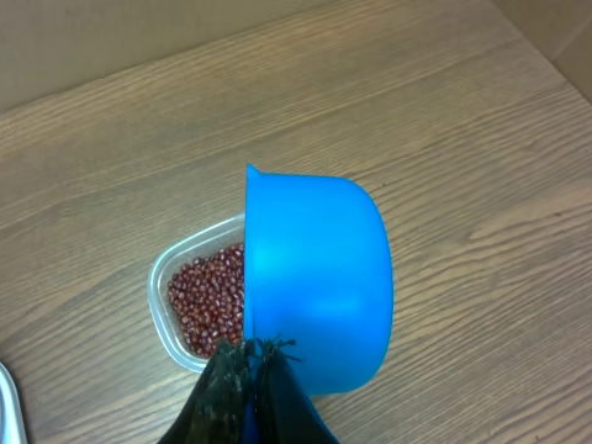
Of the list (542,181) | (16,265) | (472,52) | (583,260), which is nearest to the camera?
(16,265)

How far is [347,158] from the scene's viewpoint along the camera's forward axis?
1.569 ft

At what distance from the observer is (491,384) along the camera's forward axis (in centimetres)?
39.8

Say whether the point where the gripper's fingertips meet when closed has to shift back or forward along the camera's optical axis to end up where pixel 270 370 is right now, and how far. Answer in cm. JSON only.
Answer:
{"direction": "back", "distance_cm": 1.7}

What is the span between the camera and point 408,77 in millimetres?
537

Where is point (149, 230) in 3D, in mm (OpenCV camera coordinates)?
(-158, 9, 420)

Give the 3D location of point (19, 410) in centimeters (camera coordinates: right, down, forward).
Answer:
(-24.4, 16.6, 33.0)

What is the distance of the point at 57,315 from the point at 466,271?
422 millimetres

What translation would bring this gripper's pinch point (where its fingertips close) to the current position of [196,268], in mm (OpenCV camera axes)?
(-84, 9, 273)

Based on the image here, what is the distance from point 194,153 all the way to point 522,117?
0.411 meters

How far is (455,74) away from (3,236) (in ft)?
1.911

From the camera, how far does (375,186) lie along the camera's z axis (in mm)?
468

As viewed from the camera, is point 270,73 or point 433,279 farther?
point 270,73

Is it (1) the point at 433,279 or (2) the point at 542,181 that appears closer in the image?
(1) the point at 433,279

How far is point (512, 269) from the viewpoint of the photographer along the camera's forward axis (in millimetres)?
445

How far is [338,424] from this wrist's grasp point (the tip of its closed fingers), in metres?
0.316

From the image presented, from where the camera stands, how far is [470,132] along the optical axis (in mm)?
510

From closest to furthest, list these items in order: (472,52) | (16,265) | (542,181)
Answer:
(16,265) < (542,181) < (472,52)

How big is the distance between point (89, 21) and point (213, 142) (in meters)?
0.192

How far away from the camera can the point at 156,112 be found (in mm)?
478

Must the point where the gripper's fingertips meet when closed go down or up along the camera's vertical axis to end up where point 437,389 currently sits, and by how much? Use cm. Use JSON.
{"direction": "down", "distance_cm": 12.3}

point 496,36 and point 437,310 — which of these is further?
point 496,36

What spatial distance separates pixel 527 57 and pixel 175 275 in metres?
0.545

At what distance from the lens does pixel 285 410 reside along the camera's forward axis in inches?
2.49

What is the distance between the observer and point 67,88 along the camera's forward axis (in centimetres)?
47.9

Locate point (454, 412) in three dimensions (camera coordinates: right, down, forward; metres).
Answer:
(0.146, 0.177, 0.384)

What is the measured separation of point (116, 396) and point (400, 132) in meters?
0.423
